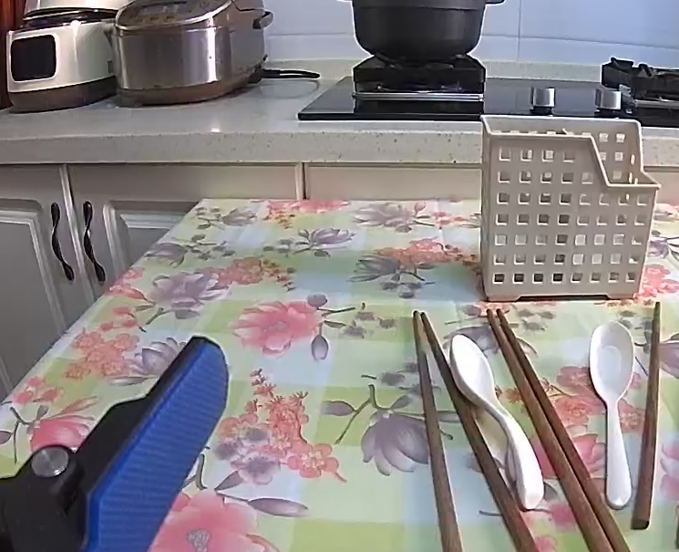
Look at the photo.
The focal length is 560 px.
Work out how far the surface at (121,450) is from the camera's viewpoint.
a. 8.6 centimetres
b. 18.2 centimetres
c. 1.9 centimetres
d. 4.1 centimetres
a
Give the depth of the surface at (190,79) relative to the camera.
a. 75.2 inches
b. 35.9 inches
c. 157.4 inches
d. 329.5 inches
b
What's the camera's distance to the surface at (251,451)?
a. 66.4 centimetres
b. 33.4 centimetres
b
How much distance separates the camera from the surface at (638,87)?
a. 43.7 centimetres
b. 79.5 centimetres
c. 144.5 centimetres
b
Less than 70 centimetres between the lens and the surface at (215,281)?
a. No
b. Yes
b
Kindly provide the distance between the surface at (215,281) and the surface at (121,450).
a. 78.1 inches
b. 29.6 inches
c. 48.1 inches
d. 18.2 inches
d
